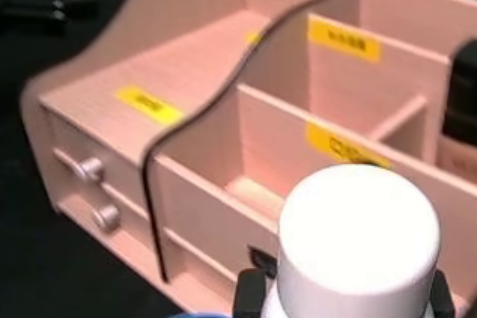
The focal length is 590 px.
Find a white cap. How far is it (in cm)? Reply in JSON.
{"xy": [358, 228], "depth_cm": 12.4}
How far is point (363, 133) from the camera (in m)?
0.351
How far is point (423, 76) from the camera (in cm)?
30.5
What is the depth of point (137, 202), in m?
0.320
